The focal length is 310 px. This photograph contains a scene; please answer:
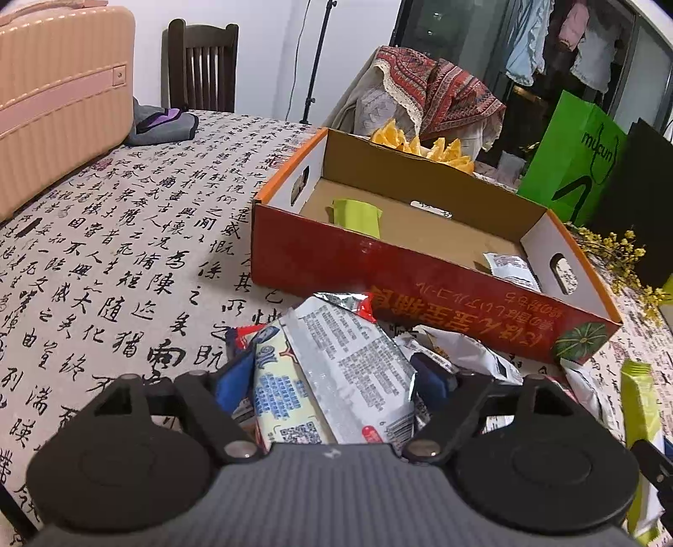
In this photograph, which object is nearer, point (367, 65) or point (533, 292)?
point (533, 292)

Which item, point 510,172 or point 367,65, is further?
point 510,172

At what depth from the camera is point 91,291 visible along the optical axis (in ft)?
0.631

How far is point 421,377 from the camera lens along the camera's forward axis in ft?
0.411

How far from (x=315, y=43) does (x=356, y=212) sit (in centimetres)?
152.7

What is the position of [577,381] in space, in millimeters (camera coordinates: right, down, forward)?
(212, 88, 203)

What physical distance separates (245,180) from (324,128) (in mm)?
116

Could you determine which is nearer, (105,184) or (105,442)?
(105,442)

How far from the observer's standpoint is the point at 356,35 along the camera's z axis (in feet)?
4.318

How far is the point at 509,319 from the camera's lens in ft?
0.688

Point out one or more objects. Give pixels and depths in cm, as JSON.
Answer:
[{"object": "calligraphy-print tablecloth", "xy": [126, 261], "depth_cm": 22.3}, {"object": "red cardboard box", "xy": [379, 269], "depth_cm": 20.3}, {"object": "silver-and-white packet", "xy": [349, 357], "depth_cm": 13.7}, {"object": "green packet", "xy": [358, 216], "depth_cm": 30.2}]

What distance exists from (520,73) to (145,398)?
9.060ft

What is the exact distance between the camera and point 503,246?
38.4cm

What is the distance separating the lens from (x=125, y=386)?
0.078 metres

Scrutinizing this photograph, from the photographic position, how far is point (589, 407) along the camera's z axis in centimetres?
17.7

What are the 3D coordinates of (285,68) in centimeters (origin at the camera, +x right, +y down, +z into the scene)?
(-27.2, -118.7, 145.8)

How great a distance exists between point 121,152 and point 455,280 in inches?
18.58

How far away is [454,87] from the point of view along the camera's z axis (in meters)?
0.879
